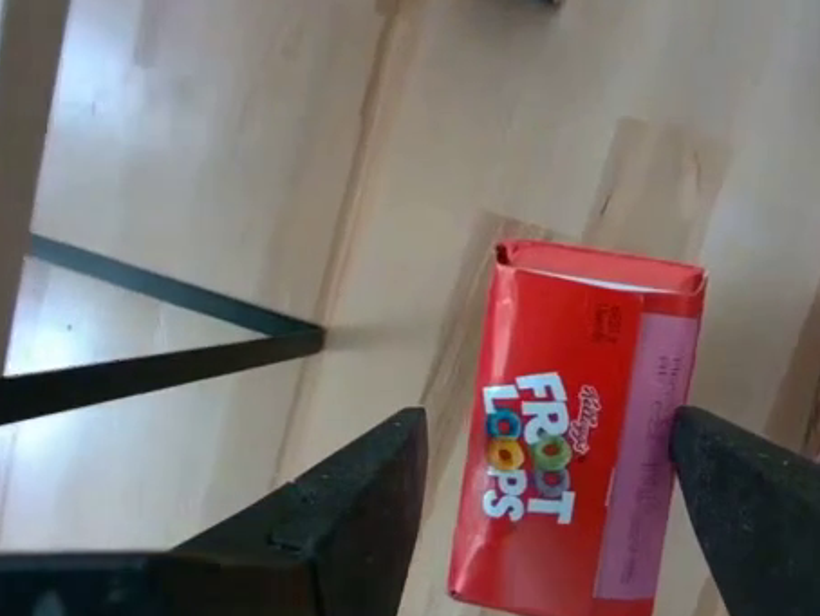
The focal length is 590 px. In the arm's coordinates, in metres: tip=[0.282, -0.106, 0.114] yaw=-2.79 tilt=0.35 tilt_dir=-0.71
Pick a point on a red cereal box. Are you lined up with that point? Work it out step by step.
Red cereal box: at (562, 515)
Spot straight below the gripper: (554, 432)
Error right in the picture ≈ 0.001 m
Error up in the picture ≈ -0.014 m
Picture right, in the arm's axes = (cos(yaw), sin(yaw)) = (cos(-2.79), sin(-2.79)) = (-0.939, -0.344)
Picture up, in the arm's axes = (-sin(yaw), cos(yaw)) = (0.344, -0.939)
Move = error right × picture right + error up × picture up = 0.001 × (-0.939, -0.344) + (-0.014) × (0.344, -0.939) = (-0.006, 0.013) m
New position = tip + move = (0.282, -0.106) + (-0.006, 0.013) = (0.276, -0.093) m
Length of the move = √((-0.006)² + 0.013²) = 0.014 m
Lined up (within 0.02 m)? 0.014 < 0.02, so yes
